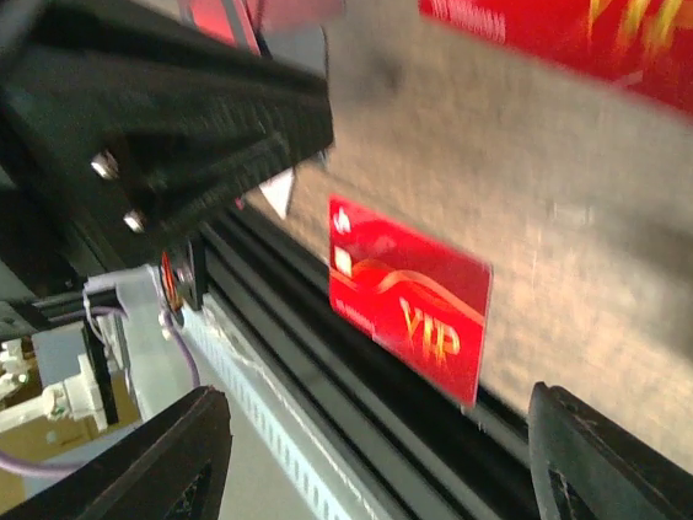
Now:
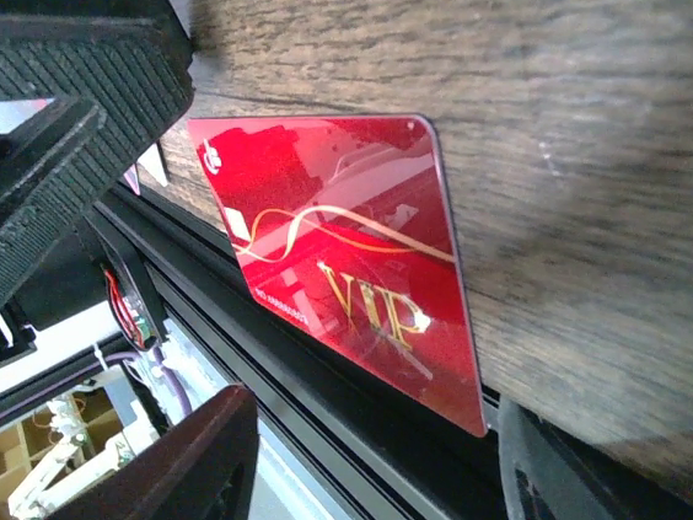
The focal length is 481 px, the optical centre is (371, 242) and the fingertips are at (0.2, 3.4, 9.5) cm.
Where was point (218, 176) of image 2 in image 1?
[342, 231]
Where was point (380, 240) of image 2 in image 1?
[448, 302]
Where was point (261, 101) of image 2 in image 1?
[395, 210]
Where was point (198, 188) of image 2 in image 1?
[314, 228]
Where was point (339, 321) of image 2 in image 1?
[402, 334]
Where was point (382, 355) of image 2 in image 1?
[425, 360]
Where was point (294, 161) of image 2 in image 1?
[406, 247]
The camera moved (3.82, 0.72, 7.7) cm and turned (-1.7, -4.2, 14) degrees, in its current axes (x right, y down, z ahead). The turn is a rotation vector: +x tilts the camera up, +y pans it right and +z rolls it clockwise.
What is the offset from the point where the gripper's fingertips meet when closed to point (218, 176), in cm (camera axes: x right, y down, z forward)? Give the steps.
In image 1: (342, 231)
Lens distortion: small
With the camera's turn undone = (342, 231) rotated by (1.7, 4.2, -14) degrees = (373, 220)
Parallax in x = 373 - 218 = 155 px
Pixels from centre = 373 - 371 = 2 px
Depth = (focal length · move right - pixels from centre · move ahead) / parallax = (481 · 3.82 - 2 · 7.7) / 155 = (1837.42 - 15.4) / 155 = 1822.02 / 155 = 11.8 cm
Right of the camera = (x - centre x) · depth / focal length = (218 - 371) · 11.8 / 481 = -3.8 cm
Down from the camera = (y - centre y) · depth / focal length = (176 - 242) · 11.8 / 481 = -1.6 cm
From the fingertips = (right, down, depth) - fingertips = (-3.8, -1.6, 11.8) - (0.2, 3.4, 9.5) = (-4.0, -5.0, 2.3) cm
Is that point where the fingertips would close? no
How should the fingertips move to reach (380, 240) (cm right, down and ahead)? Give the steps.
In image 1: (448, 302)
Lens distortion: small
With the camera's turn undone = (448, 302) rotated by (1.7, 4.2, -14) degrees = (495, 264)
Parallax in x = 495 - 380 = 115 px
Pixels from centre = 495 - 371 = 124 px
Depth = (focal length · move right - pixels from centre · move ahead) / parallax = (481 · 3.82 - 124 · 7.7) / 115 = (1837.42 - 954.8) / 115 = 882.62 / 115 = 7.7 cm
Right of the camera = (x - centre x) · depth / focal length = (380 - 371) · 7.7 / 481 = 0.1 cm
Down from the camera = (y - centre y) · depth / focal length = (240 - 242) · 7.7 / 481 = 0.0 cm
From the fingertips = (right, down, depth) - fingertips = (0.1, 0.0, 7.7) - (0.2, 3.4, 9.5) = (-0.1, -3.4, -1.8) cm
Is that point where the fingertips would close? no
